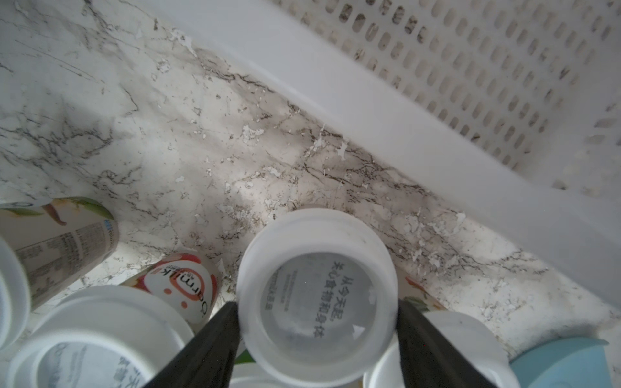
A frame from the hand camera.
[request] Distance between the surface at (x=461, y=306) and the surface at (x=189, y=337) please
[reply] 19.8 cm
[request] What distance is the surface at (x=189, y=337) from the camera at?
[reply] 10.1 cm
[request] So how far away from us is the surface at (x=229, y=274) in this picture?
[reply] 16.7 cm
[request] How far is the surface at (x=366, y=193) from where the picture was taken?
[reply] 15.9 cm
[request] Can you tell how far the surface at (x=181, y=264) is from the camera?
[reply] 14.0 cm
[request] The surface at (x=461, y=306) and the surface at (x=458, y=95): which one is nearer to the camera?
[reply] the surface at (x=458, y=95)
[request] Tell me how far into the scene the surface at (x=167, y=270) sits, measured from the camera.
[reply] 13.0 cm
